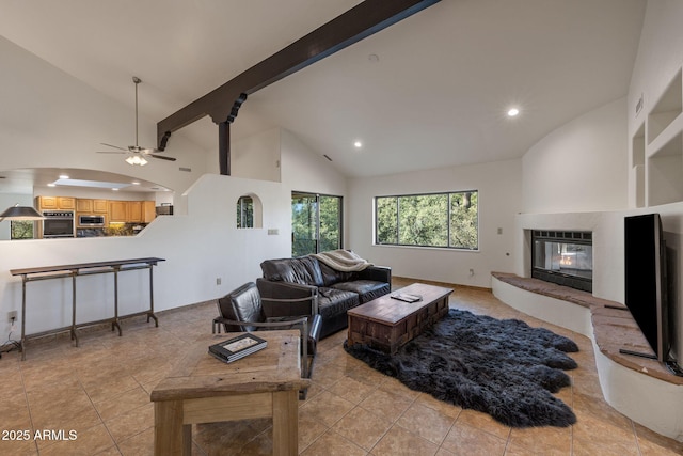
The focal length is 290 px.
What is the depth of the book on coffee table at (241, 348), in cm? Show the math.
Endpoints: (213, 357), (265, 339)
Physical span ≈ 31.6 cm
Span in pixels = √((265 - 213)² + (357 - 339)²) = 55 px
Distance from the camera = focal length × physical span / span in pixels = 290 × 31.6 / 55 = 166.6 cm
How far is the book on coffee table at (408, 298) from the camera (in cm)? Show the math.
Endpoints: (390, 295), (421, 300)
Physical span ≈ 39.2 cm
Span in pixels = √((421 - 390)² + (300 - 295)²) = 31 px
Distance from the camera = focal length × physical span / span in pixels = 290 × 39.2 / 31 = 366.7 cm
